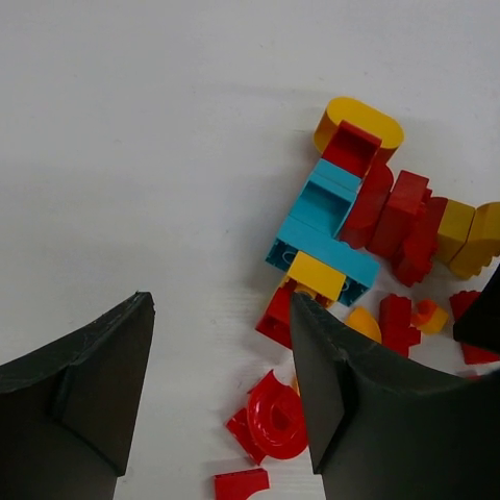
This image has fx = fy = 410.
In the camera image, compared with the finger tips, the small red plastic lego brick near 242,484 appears lower.
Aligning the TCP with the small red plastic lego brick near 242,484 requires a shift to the right.
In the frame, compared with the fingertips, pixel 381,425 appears lower.
